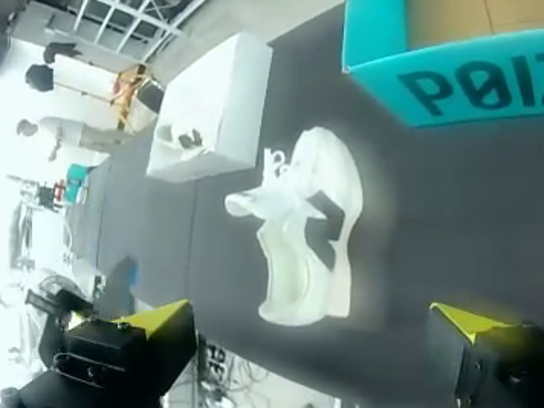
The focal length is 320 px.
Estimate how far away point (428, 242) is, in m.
0.38
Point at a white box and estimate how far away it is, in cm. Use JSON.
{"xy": [214, 100], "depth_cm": 68.3}
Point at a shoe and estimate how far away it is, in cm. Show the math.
Position in the image: (306, 199)
Edges: (279, 151), (333, 316)
Size in pixels = √((333 - 279)² + (316 - 151)²) = 174 px
Real size ≈ 24.2 cm
Distance = focal length · real size / size in pixels = 320 · 24.2 / 174 = 44.5 cm
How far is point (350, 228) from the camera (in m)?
0.46
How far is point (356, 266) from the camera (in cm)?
44.4
